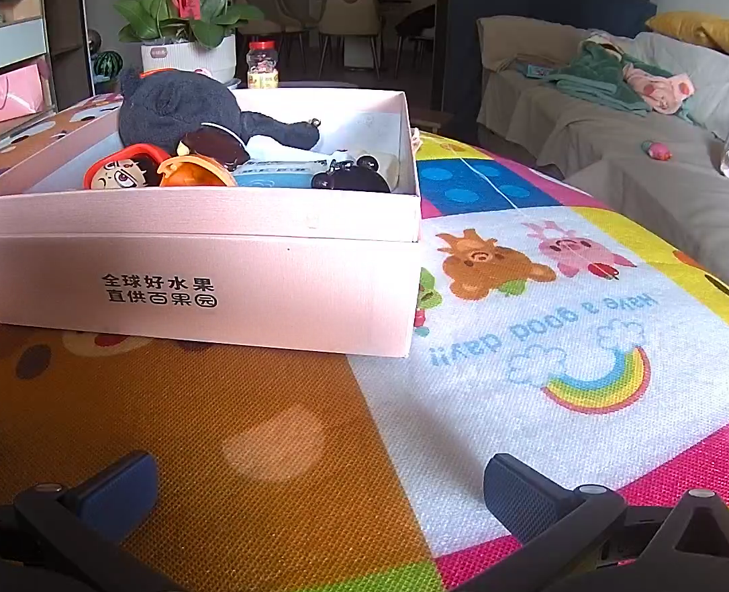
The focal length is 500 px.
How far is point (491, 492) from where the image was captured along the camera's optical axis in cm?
13.0

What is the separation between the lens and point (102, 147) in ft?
0.901

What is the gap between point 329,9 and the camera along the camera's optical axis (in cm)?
333.9

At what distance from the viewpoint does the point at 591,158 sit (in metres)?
0.945

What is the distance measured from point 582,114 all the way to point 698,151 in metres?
0.302

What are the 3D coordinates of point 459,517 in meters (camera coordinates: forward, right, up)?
(0.136, 0.029, -0.065)

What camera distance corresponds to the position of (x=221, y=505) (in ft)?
0.444

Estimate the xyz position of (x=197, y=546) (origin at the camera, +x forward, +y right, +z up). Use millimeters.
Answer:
(122, -46, -70)

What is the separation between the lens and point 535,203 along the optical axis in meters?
0.327

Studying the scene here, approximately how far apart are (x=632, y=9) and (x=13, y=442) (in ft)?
7.924

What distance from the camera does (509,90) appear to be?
1.495 meters

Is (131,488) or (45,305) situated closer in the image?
(131,488)

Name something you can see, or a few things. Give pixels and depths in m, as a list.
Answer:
- pink cardboard box (206, 289): 0.180 m
- sofa (683, 155): 0.900 m
- orange toy (192, 172): 0.171 m
- colourful cartoon mat (548, 343): 0.202 m
- dark plush toy (179, 108): 0.265 m
- potted orchid (186, 1): 1.043 m

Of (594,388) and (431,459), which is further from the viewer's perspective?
(594,388)

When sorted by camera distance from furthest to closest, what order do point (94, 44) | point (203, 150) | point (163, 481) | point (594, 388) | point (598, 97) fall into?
point (94, 44) → point (598, 97) → point (203, 150) → point (594, 388) → point (163, 481)

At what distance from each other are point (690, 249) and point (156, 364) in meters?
0.690

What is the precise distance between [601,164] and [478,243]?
2.493ft

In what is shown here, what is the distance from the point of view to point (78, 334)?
0.643 ft
